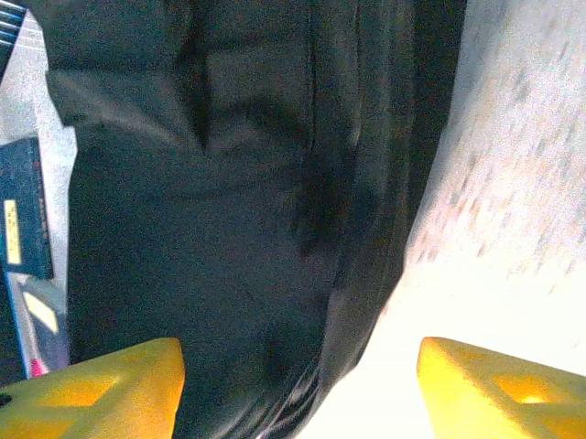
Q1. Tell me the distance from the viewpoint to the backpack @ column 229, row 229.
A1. 19.9 cm.

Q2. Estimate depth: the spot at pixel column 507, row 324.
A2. 13.3 cm.

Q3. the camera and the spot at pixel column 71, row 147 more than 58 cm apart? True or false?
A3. False.

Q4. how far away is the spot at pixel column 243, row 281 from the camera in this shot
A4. 19.6 cm.

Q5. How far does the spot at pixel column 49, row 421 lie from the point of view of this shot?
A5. 5.8 cm.

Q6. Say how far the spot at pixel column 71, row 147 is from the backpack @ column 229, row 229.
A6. 28.8 cm.

